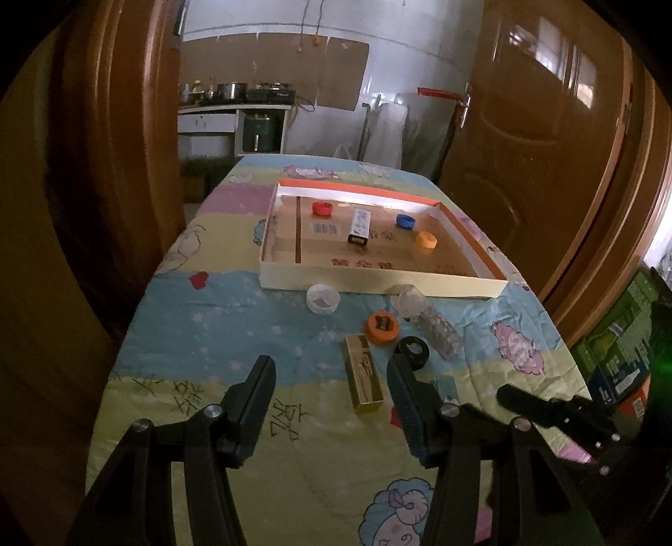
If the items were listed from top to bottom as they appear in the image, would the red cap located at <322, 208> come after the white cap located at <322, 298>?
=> no
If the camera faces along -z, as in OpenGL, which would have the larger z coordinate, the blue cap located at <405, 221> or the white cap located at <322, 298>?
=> the white cap
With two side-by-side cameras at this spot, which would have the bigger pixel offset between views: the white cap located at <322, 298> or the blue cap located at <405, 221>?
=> the white cap
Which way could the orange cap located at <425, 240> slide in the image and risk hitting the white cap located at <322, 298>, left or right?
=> left
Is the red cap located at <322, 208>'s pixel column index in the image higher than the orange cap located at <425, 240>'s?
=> no
